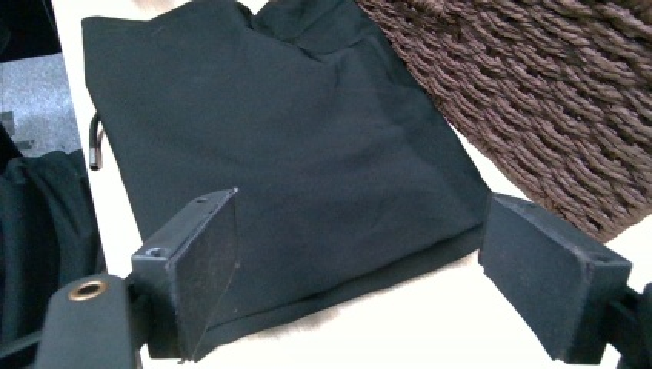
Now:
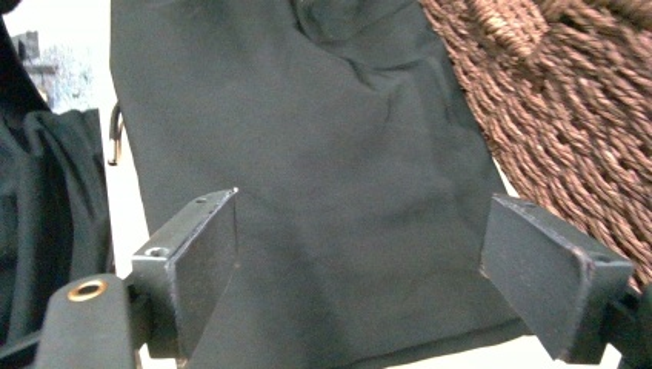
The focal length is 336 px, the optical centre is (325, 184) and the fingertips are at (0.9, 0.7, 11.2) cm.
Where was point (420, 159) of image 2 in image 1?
[372, 113]
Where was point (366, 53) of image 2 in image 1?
[314, 43]
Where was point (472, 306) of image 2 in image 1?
[437, 222]
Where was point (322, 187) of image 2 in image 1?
[288, 144]
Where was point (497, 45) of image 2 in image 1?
[418, 12]
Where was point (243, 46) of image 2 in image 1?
[205, 50]
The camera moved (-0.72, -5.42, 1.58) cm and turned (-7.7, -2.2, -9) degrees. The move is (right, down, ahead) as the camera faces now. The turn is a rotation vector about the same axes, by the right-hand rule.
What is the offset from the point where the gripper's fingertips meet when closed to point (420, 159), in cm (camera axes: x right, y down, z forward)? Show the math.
In image 1: (372, 113)
Lens distortion: small
Without the rotation = (372, 113) rotated by (7.7, 2.2, 9) degrees = (402, 73)
Shift in y = 73 − 159 = -86 px
Pixels from centre = 73 − 184 = -111 px
Depth = (focal length × move down − pixels from centre × move ahead) ÷ shift = (336 × (-5.42) − (-111) × 1.58) ÷ (-86) = (-1821.12 − (-175.38)) ÷ (-86) = -1645.74 ÷ (-86) = 19.1 cm
Right of the camera = (x − centre x) × depth ÷ focal length = (420 − 325) × 19.1 ÷ 336 = 5.4 cm
Down from the camera = (y − centre y) × depth ÷ focal length = (159 − 184) × 19.1 ÷ 336 = -1.4 cm
Offset = (right, down, depth) − fingertips = (5.4, -1.4, 19.1) − (0.9, 0.7, 11.2) = (4.5, -2.1, 7.9) cm
Is that point where the fingertips would close? no
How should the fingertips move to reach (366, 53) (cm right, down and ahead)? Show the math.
In image 1: (314, 43)
Lens distortion: small
Without the rotation = (314, 43) rotated by (7.7, 2.2, 9) degrees = (354, -13)
Shift in y = -13 − 53 = -66 px
Pixels from centre = -13 − 184 = -197 px
Depth = (focal length × move down − pixels from centre × move ahead) ÷ shift = (336 × (-5.42) − (-197) × 1.58) ÷ (-66) = (-1821.12 − (-311.26)) ÷ (-66) = -1509.86 ÷ (-66) = 22.9 cm
Right of the camera = (x − centre x) × depth ÷ focal length = (366 − 325) × 22.9 ÷ 336 = 2.8 cm
Down from the camera = (y − centre y) × depth ÷ focal length = (53 − 184) × 22.9 ÷ 336 = -8.9 cm
Offset = (right, down, depth) − fingertips = (2.8, -8.9, 22.9) − (0.9, 0.7, 11.2) = (1.9, -9.6, 11.7) cm
Is that point where the fingertips would close? no
